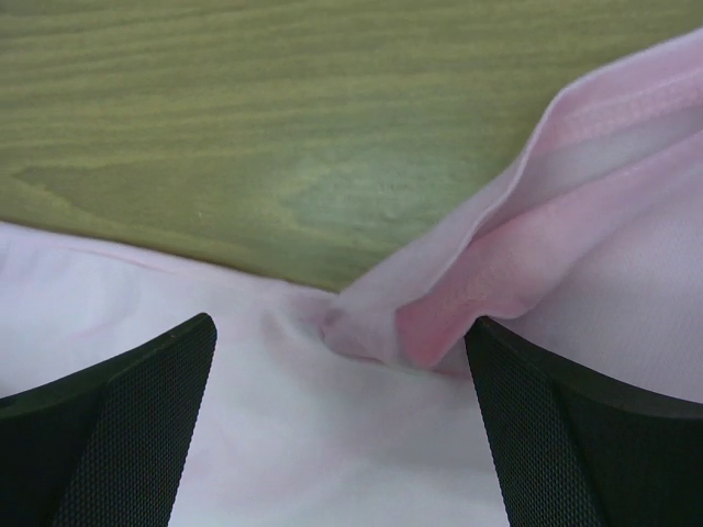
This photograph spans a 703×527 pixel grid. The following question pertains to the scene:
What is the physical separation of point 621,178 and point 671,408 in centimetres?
8.0

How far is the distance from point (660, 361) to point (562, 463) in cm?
7.9

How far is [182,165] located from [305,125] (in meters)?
0.07

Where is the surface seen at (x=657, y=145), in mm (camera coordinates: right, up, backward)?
(85, 34, -119)

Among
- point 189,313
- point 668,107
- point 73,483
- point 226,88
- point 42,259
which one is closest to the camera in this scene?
point 73,483

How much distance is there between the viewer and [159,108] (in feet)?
0.65

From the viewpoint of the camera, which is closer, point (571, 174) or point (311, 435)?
point (571, 174)

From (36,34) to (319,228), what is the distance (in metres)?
0.19

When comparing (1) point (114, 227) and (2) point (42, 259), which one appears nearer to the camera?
(1) point (114, 227)

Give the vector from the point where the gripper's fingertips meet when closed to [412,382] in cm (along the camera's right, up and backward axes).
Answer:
(2.9, -2.6, -1.9)

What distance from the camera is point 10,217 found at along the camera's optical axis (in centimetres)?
25.9

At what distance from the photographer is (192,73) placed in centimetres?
18.9

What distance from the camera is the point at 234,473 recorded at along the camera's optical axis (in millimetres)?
214

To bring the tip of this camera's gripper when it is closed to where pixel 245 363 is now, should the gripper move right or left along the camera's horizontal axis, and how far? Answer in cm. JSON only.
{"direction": "left", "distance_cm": 4.5}

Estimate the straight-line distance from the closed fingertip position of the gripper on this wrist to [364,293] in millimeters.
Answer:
17

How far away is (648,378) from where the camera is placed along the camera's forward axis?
135 millimetres

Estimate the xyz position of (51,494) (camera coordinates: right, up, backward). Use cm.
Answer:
(-5.0, -3.7, -7.0)

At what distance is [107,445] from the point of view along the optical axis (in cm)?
8.5

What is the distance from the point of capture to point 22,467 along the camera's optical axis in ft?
0.21

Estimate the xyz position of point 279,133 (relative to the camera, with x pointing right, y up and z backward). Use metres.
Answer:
(-0.031, 0.054, -0.175)

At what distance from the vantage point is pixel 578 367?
0.309 ft

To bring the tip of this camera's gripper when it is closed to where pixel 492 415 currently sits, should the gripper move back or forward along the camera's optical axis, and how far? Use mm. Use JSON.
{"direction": "back", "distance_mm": 30}

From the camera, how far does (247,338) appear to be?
0.648 ft

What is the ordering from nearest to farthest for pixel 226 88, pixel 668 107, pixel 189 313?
1. pixel 668 107
2. pixel 226 88
3. pixel 189 313

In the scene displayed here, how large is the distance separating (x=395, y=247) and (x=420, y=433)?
0.243 ft

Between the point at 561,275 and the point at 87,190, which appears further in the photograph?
the point at 87,190

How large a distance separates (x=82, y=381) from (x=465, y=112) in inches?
5.26
